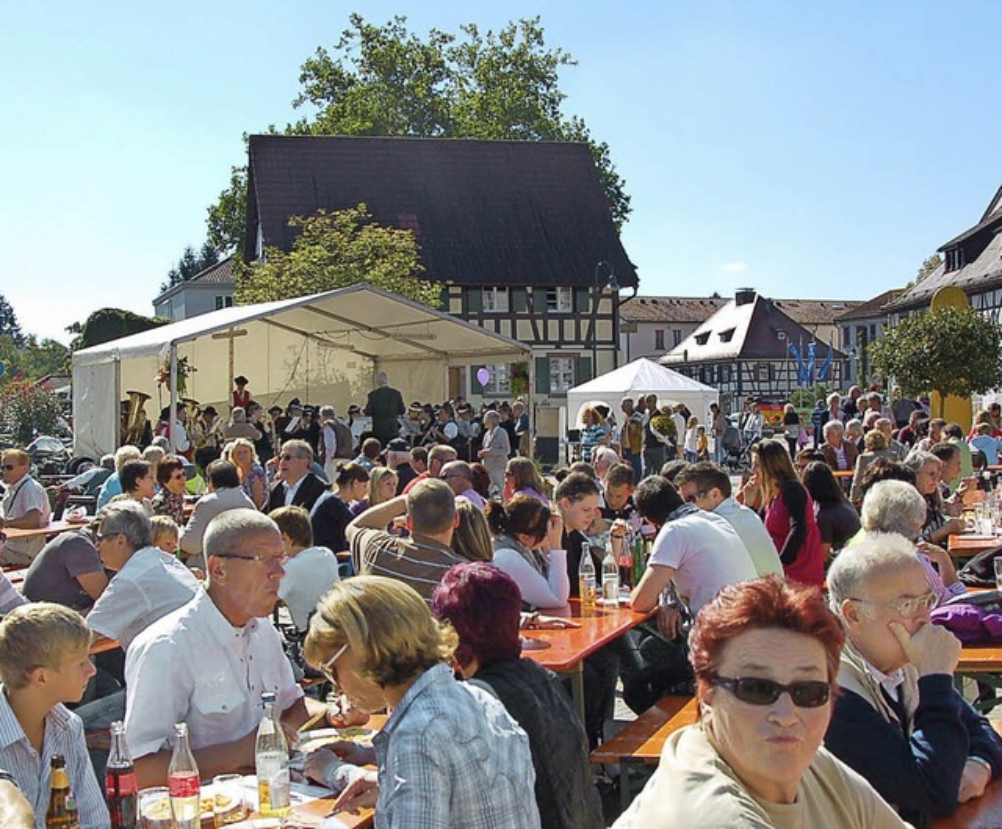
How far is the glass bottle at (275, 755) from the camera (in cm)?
311.1
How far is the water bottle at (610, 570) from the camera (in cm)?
626.6
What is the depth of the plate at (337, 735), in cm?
367.2
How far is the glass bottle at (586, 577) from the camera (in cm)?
605.5
